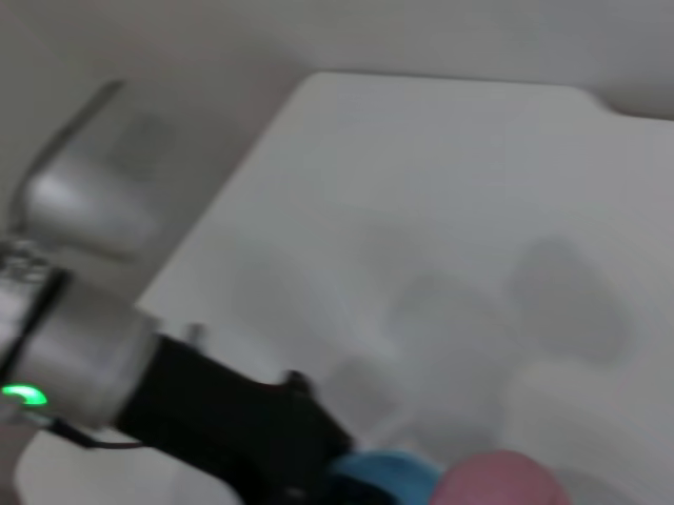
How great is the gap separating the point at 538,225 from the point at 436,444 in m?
0.165

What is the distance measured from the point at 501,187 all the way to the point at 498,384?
16.1cm

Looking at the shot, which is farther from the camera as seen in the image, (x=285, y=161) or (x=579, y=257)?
(x=285, y=161)

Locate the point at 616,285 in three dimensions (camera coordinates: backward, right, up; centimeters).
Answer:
(-38.5, 16.3, -1.9)

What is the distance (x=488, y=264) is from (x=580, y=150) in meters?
0.105

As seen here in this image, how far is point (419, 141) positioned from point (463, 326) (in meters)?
0.207

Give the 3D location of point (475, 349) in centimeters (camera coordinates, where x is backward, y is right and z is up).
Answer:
(-41.9, 8.6, -6.3)

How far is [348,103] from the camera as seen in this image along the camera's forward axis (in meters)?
0.681

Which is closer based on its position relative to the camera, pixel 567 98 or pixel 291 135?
pixel 567 98

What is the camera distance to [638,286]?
0.376m

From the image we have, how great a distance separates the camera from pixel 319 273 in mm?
559

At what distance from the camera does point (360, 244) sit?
0.547m

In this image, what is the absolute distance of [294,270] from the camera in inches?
22.90

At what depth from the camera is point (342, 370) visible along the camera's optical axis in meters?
0.478

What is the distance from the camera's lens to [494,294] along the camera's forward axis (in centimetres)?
43.5

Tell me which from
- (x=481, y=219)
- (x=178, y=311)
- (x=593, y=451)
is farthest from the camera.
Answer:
(x=178, y=311)

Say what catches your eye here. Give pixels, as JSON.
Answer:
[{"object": "peach", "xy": [503, 480]}]

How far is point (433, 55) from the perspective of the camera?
1.810ft
